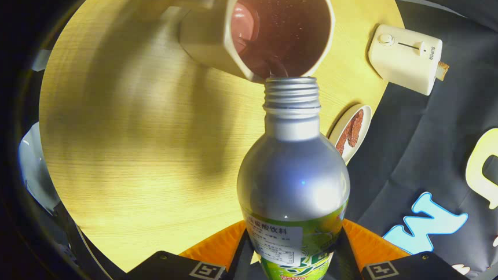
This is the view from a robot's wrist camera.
What's the distance from my viewpoint to the small plate near <351, 132>?
0.43 m
Which one is closer to the lens, pixel <310, 274> or pixel <186, 80>, in this image?
Pixel <310, 274>
Which is closer to where the photo was taken from, the round wooden table near <139, 120> or the silver metal bottle near <292, 173>?
The silver metal bottle
Tell me if the cream cup near <267, 26> is nearer to the camera than 0.08 m.
No
